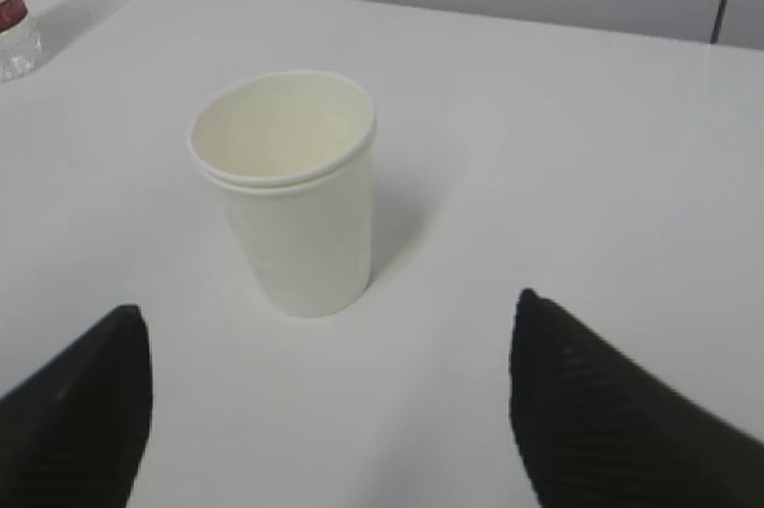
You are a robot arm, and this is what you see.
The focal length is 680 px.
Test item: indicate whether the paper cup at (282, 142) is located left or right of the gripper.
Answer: Left for the paper cup at (282, 142).
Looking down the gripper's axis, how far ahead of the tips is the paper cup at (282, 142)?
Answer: Close to 18.8 cm.
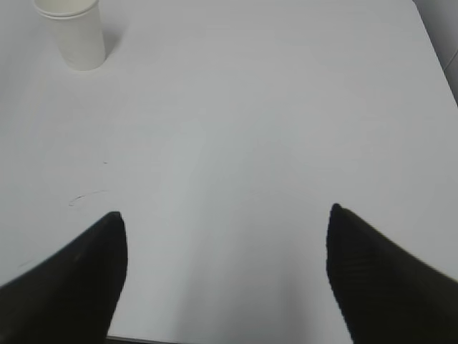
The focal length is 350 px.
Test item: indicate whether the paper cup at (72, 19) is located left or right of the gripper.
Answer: Left for the paper cup at (72, 19).
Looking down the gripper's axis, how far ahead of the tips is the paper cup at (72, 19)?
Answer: Close to 34.0 cm.
